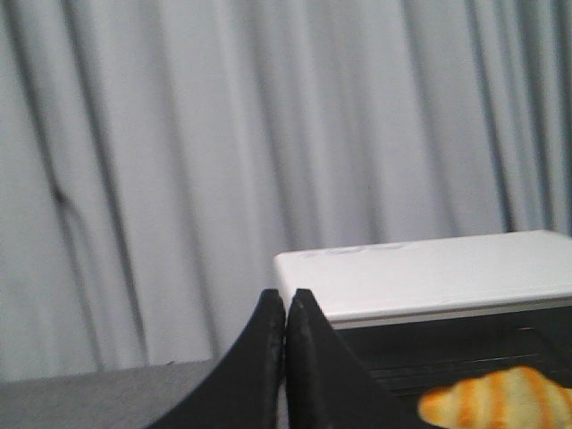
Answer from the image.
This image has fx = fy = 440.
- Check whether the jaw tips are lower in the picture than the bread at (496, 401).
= no
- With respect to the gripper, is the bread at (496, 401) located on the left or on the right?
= right
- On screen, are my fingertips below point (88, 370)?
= no
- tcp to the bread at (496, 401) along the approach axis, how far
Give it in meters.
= 0.201
